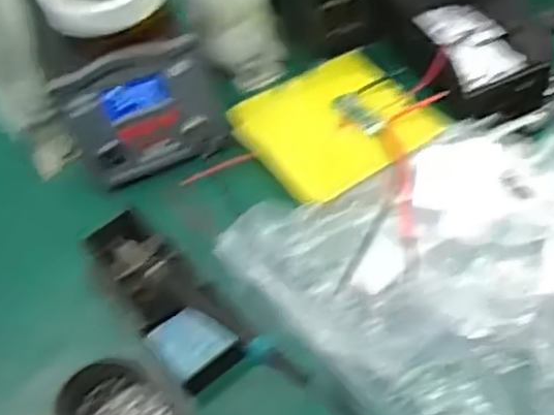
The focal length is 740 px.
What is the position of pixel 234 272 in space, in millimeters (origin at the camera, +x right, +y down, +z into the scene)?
(-27, 47, 534)

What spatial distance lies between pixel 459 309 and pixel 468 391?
2.74 inches

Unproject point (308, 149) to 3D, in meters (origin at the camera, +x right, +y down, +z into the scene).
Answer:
(0.036, -0.056, 0.753)

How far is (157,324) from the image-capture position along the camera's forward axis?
58.8 cm

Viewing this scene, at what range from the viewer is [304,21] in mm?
765

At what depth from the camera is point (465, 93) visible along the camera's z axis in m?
0.685

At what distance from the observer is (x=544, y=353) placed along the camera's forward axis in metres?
0.475

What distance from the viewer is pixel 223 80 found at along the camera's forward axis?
758 mm

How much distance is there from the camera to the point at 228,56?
0.766 metres

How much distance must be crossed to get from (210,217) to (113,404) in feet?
0.597

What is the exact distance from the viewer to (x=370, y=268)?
56.6 cm

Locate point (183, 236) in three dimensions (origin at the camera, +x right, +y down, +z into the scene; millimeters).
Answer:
(-74, 27, 650)

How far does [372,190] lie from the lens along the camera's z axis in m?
0.627

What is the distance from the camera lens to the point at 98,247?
610mm

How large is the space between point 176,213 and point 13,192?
2.583 feet
